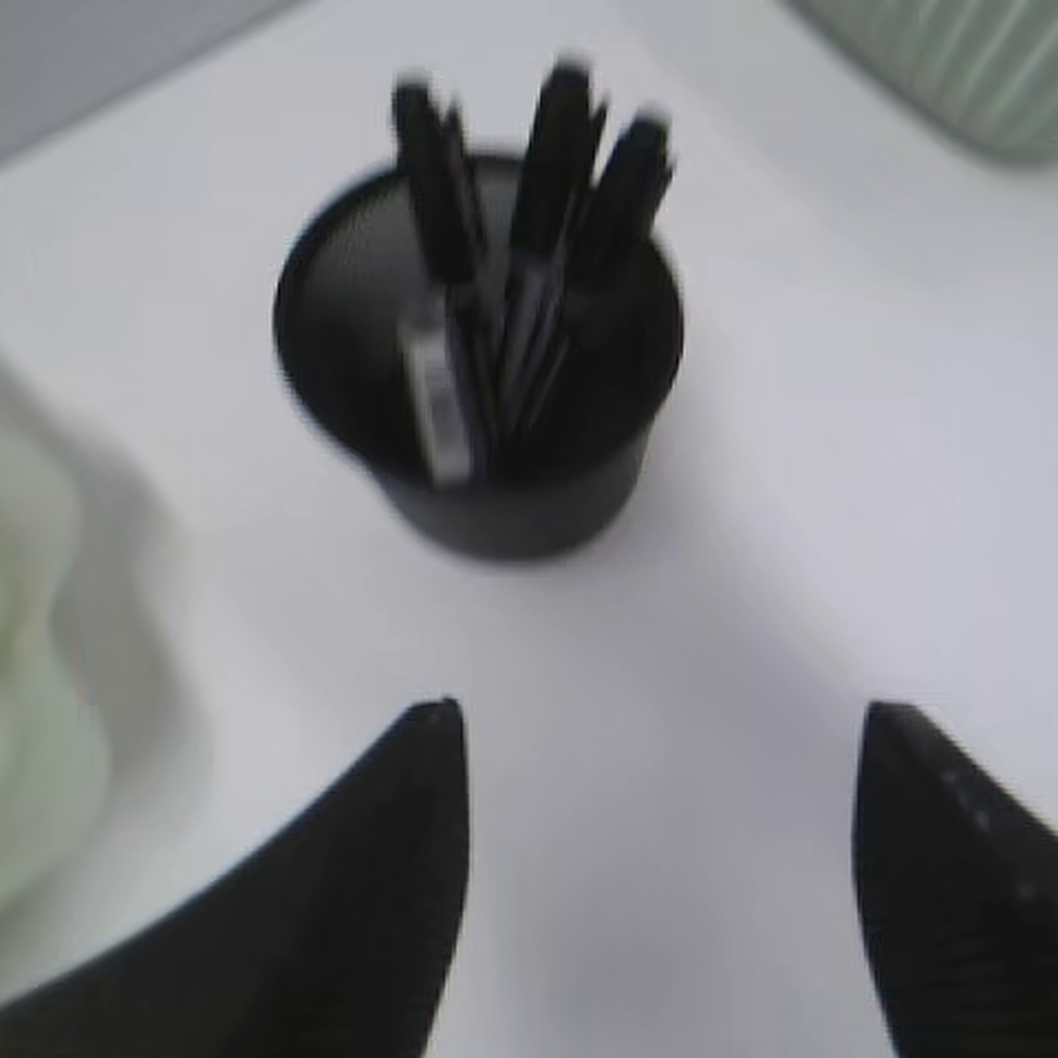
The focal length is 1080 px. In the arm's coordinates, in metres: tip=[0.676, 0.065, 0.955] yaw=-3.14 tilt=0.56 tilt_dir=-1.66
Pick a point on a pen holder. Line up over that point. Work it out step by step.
Pen holder: pixel (355, 265)
Going straight down, the gripper lands at: (612, 742)
Gap right in the picture ≈ -0.058 m
Gap up in the picture ≈ 0.101 m
Picture right, in the arm's axes = (cos(yaw), sin(yaw)) = (cos(-3.14), sin(-3.14)) = (-1.000, -0.002)
Picture up, in the arm's axes = (-sin(yaw), cos(yaw)) = (0.002, -1.000)
Move = gap right × picture right + gap up × picture up = -0.058 × (-1.000, -0.002) + 0.101 × (0.002, -1.000) = (0.058, -0.101) m
Goal = tip + move = (0.676, 0.065) + (0.058, -0.101) = (0.734, -0.036) m
Length of the move = √(0.058² + (-0.101)²) = 0.116 m
Lined up already (within 0.02 m)? 0.116 ≥ 0.02, so no
